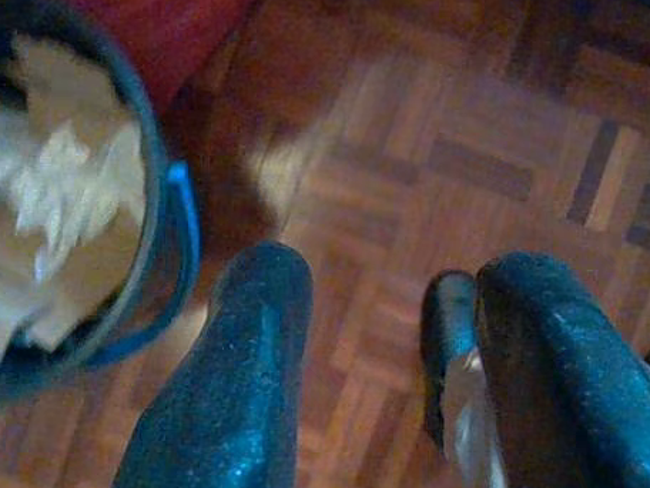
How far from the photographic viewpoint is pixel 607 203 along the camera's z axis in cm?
65.0

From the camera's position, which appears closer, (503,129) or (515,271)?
(515,271)

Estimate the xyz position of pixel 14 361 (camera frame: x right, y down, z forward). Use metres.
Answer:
(-0.248, 0.094, 0.460)

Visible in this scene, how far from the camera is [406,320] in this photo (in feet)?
2.171

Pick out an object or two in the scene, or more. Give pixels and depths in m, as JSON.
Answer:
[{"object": "dark blue round bucket", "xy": [156, 227], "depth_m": 0.412}]

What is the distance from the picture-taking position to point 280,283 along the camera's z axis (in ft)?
0.271

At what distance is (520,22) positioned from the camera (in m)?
0.652

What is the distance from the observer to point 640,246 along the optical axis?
64.8cm

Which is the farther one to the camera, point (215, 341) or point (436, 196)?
point (436, 196)

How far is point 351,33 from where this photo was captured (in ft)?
2.168

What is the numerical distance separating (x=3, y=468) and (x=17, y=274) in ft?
1.100

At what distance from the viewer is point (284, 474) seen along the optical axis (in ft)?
0.209

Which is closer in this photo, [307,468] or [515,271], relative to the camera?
[515,271]

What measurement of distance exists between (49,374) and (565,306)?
432mm

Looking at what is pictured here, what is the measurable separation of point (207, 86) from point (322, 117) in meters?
0.139

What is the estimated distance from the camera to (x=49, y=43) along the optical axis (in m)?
0.481

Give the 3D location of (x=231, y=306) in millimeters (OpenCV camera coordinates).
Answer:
(-12, 8, 76)

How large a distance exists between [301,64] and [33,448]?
554mm
